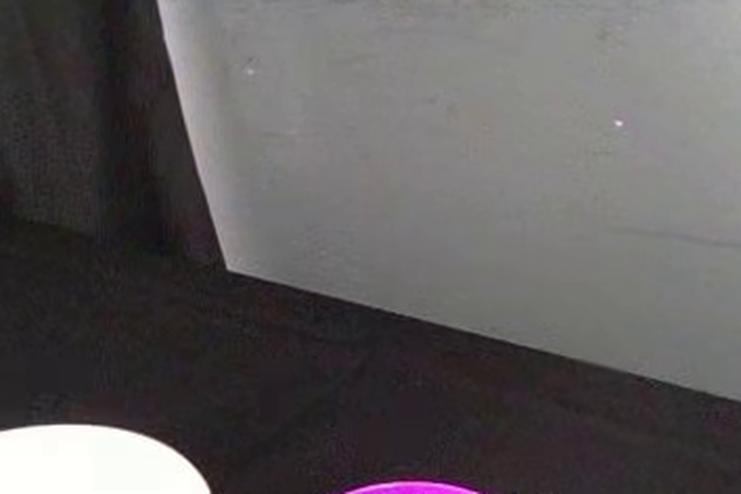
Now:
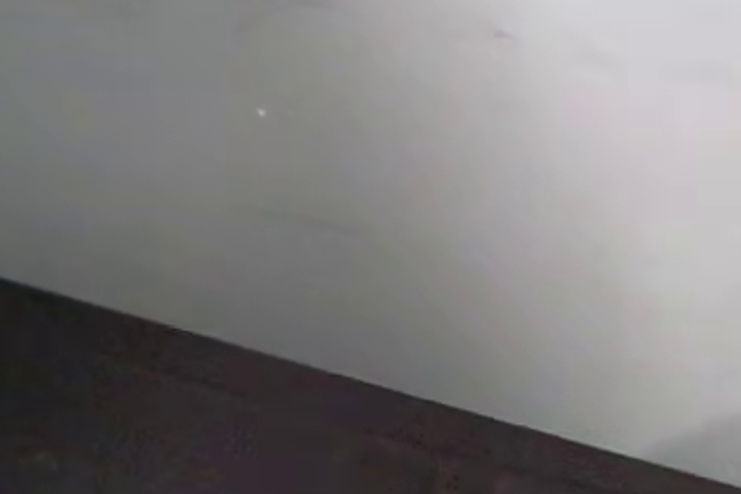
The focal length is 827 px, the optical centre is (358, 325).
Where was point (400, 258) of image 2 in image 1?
out of view
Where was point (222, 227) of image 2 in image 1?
[576, 249]
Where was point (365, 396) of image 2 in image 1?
out of view
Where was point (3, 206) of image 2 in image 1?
[352, 240]
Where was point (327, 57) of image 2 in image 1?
[701, 54]
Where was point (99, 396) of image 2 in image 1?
[498, 432]
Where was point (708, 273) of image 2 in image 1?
out of view
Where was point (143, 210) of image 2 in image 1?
[491, 236]
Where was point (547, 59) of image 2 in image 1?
out of view
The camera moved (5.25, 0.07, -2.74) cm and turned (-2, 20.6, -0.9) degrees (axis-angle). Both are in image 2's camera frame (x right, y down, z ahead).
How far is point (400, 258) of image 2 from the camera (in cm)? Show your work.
Same point in image 1: out of view, so can't triangulate
Depth by eye ≈ 72.4 cm
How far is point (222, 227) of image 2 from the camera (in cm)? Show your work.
Same point in image 1: (576, 249)
Lens distortion: small
Without the rotation = (576, 249) rotated by (2, -20.6, 0.9) degrees = (275, 223)
Disparity in x = 275 - 222 = 53 px
Pixels from centre = 275 - 358 = -83 px
Depth = (focal length · move right - pixels from centre · move ahead) / disparity = (827 · 5.25 - (-83) · (-2.74)) / 53 = (4341.75 - 227.42) / 53 = 4114.33 / 53 = 77.6 cm
